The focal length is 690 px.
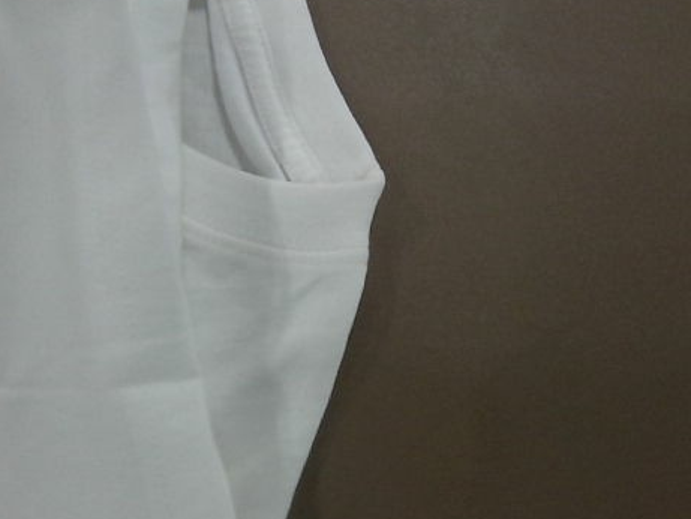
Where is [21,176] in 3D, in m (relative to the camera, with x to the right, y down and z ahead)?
(-0.095, -0.024, 0.210)

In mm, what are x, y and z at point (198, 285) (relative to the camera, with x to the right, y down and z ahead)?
(-44, 8, 209)

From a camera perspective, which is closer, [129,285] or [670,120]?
[129,285]

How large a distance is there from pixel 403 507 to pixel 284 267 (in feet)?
0.26

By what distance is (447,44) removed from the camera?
0.23 m

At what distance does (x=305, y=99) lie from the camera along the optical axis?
0.22 metres

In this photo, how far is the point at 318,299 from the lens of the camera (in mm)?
209

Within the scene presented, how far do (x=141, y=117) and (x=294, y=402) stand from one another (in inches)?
3.83

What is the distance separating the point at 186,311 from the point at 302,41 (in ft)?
0.30

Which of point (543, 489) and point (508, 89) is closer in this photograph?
point (543, 489)

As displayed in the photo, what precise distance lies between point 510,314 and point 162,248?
10.8cm

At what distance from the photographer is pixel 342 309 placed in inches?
8.20

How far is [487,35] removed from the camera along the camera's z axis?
0.758 feet

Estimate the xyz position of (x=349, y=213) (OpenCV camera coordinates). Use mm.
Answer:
(1, -14, 211)

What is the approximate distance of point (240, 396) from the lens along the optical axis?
20.3 cm

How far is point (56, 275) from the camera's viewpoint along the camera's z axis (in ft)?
0.68

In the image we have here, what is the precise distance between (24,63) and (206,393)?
0.372ft

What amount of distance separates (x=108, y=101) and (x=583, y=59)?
6.04 inches

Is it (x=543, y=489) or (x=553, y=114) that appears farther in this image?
(x=553, y=114)

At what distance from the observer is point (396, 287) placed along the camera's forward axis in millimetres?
214

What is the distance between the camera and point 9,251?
0.21 meters
